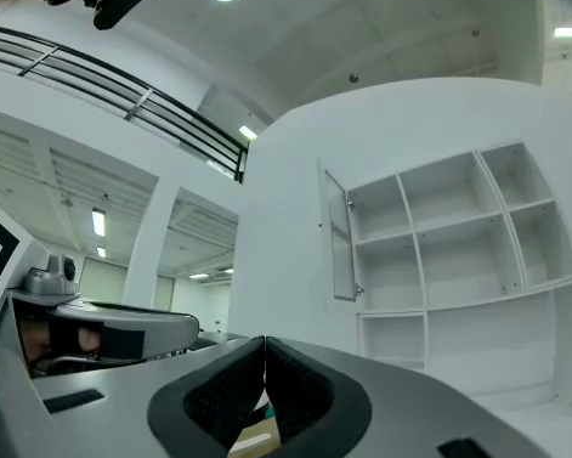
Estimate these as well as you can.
Question: Camera-to-point at column 141, row 357 range in m?
Answer: 0.08 meters

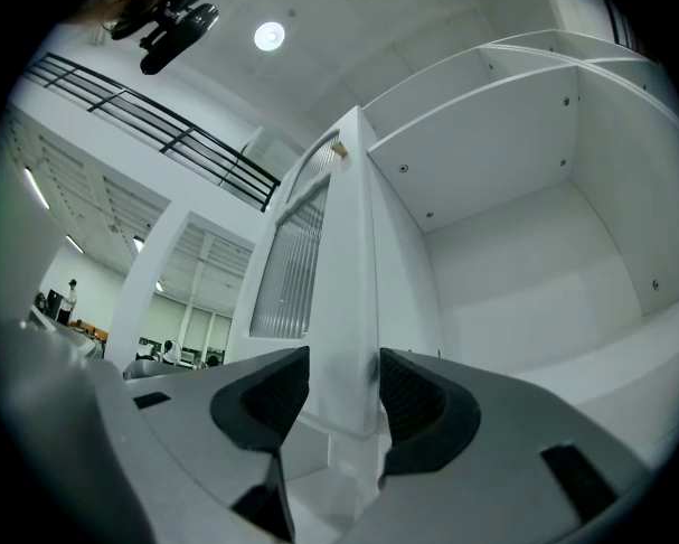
Question: Camera-to-point at column 322, row 388 range in m?
Answer: 0.10 meters

